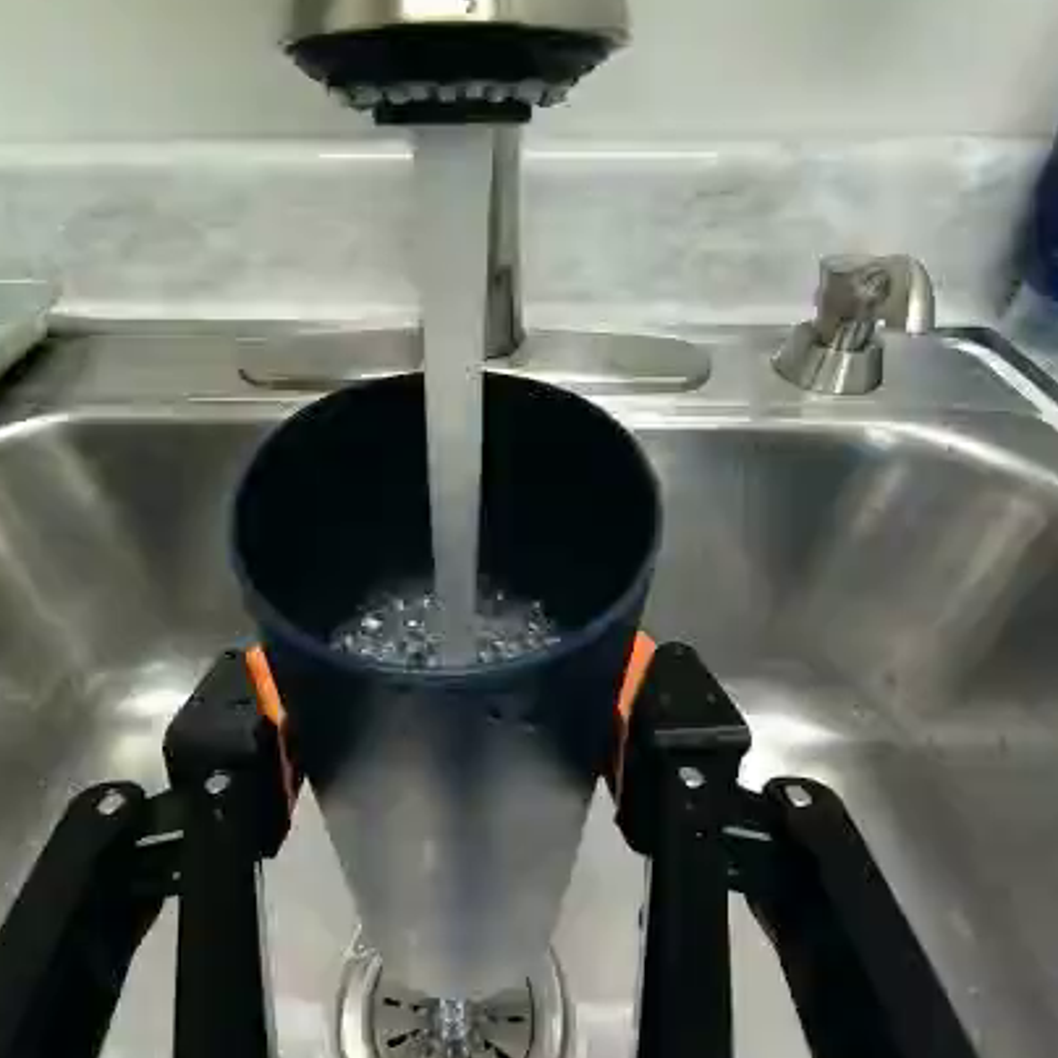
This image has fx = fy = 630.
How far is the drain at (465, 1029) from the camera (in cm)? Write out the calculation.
Actual size ~ 11.1 cm
Edge pixels: (339, 1029), (566, 1029)
Size in the image = 566 - 339 = 227 px
Distance = focal length * actual size / size in the image = 630 * 11.1 / 227 = 30.8 cm
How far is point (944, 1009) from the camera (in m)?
0.084
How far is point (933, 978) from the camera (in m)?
0.089
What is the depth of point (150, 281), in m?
0.408
